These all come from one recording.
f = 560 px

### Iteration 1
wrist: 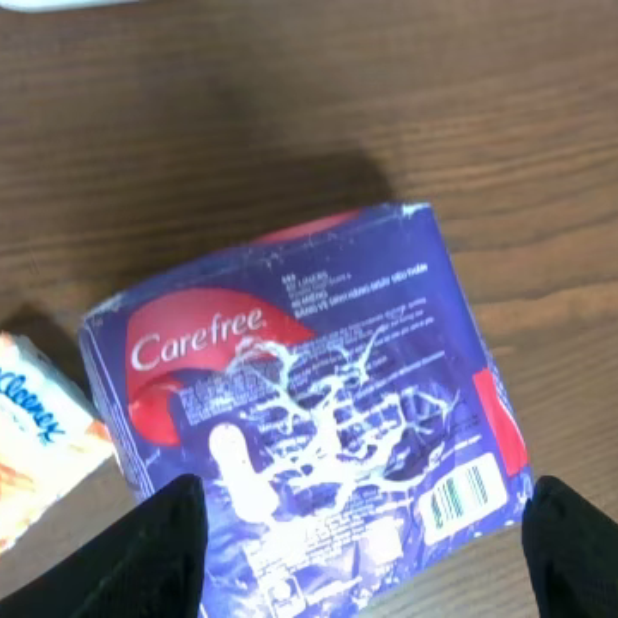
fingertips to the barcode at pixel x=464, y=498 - 96 millimetres

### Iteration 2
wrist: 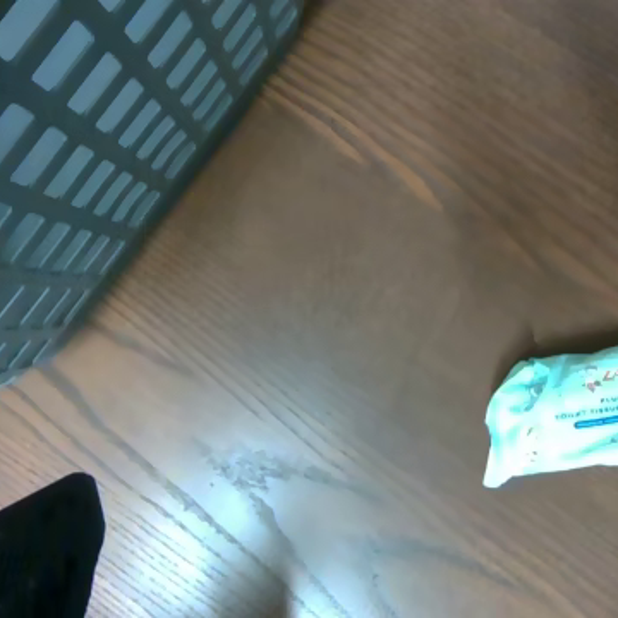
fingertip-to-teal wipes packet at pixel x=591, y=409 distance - 280 millimetres
